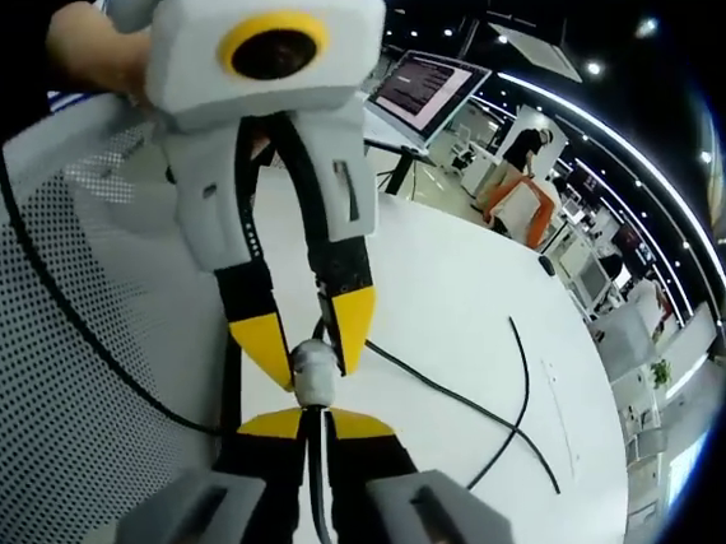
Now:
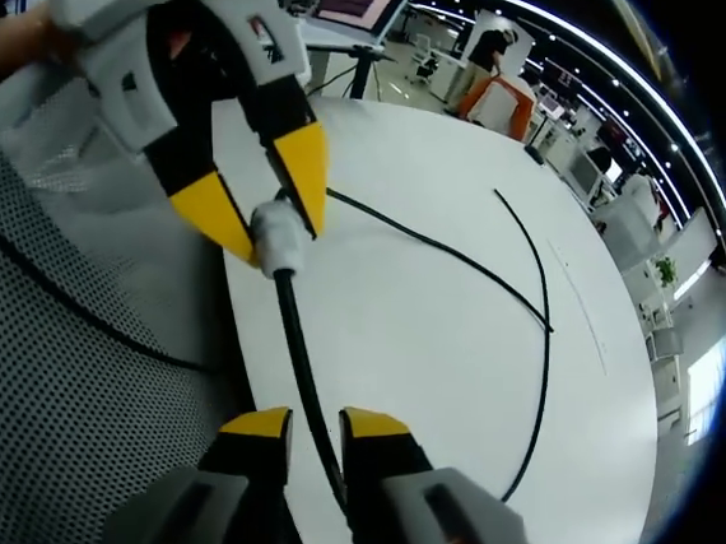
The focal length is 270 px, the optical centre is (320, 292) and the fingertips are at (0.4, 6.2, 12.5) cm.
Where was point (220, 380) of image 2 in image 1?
[215, 441]
